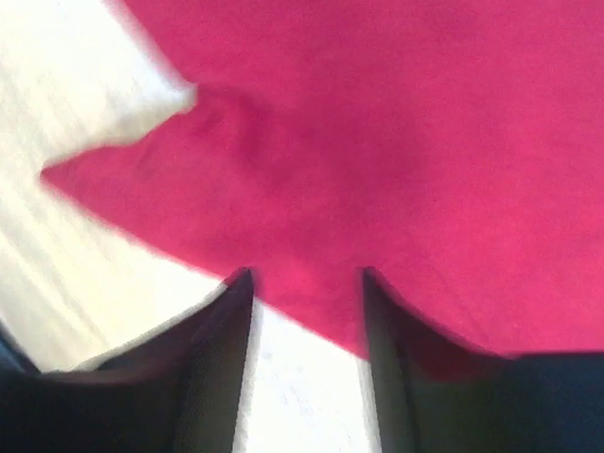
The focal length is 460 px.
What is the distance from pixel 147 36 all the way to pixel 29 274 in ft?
0.432

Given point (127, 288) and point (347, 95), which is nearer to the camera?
point (347, 95)

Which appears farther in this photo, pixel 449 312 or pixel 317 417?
pixel 317 417

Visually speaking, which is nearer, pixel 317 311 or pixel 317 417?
pixel 317 311

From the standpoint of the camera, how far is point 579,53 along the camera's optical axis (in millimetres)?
149

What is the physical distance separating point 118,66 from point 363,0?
0.304 feet

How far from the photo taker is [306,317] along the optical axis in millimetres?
212

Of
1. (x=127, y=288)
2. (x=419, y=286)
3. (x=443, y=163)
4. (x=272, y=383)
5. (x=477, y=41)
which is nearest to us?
(x=477, y=41)

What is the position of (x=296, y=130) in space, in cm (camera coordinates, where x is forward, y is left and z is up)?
(16.9, 0.2, 3.6)

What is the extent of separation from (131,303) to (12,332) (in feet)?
0.234

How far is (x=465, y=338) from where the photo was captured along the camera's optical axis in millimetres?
213

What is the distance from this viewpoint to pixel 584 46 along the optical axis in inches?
5.81

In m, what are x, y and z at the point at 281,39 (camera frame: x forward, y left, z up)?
(0.155, 0.007, 0.064)

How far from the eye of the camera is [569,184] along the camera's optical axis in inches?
6.76

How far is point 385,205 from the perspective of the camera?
0.182m

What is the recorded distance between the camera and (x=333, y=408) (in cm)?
25.0

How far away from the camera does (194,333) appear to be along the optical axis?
0.093 meters

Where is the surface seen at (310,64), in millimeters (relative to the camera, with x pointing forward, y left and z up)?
(159, -3, 57)

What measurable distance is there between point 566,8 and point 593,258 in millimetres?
103

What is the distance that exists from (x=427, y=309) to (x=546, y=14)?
0.416 feet

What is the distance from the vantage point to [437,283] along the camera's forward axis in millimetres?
199

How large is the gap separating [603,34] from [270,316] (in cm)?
17.6

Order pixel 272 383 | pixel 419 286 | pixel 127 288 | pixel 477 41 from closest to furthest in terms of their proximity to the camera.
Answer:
pixel 477 41
pixel 419 286
pixel 127 288
pixel 272 383
